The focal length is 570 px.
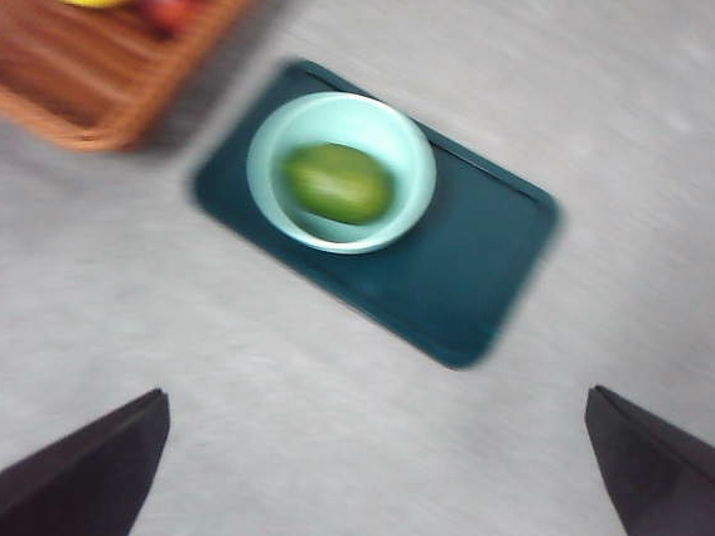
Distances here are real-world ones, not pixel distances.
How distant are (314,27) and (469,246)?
247 millimetres

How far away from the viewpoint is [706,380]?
1.327ft

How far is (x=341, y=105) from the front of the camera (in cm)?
42.1

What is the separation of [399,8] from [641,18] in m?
0.221

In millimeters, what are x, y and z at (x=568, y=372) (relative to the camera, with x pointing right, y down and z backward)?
(153, 76, -408)

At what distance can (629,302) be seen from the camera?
0.425 m

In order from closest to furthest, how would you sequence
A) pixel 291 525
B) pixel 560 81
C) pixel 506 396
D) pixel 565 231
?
pixel 291 525
pixel 506 396
pixel 565 231
pixel 560 81

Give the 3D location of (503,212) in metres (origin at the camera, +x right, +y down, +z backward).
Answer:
(0.116, -0.044, -0.448)

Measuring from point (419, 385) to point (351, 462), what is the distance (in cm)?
7.1

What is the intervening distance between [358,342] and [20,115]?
292 mm

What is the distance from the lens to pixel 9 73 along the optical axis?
0.494 m

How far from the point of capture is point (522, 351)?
16.32 inches

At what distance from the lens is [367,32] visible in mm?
512

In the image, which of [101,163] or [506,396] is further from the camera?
[101,163]

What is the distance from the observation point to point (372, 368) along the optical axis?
0.413m

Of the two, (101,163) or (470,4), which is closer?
(101,163)

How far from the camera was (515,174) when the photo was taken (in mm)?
457

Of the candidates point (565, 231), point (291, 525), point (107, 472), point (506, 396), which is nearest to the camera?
point (107, 472)

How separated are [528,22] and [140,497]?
0.520 meters

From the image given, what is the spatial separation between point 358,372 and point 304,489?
8.6 centimetres

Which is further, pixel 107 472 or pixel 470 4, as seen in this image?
pixel 470 4

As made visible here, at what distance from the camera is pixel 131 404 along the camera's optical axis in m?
0.114

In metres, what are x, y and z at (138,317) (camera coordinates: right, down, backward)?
(-0.162, 0.037, -0.429)
